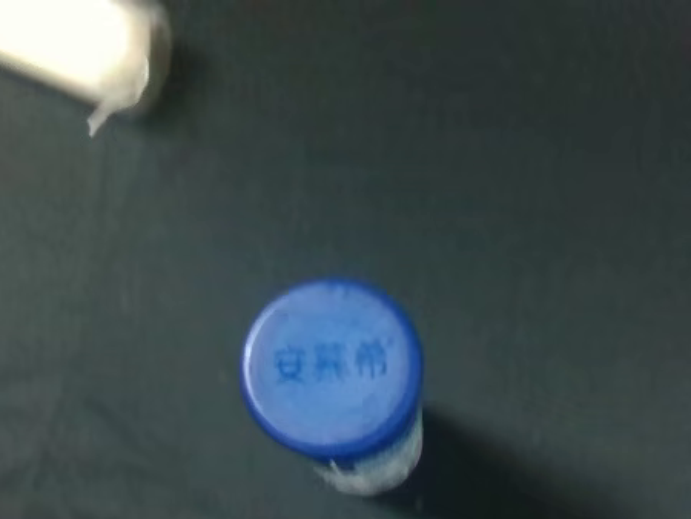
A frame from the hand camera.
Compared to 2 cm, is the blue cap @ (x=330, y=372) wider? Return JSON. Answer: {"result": true}
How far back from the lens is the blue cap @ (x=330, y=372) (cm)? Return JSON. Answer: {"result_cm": 25.1}
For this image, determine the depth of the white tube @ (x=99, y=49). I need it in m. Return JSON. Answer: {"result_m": 0.435}
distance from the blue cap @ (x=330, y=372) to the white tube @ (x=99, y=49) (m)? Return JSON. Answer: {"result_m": 0.264}
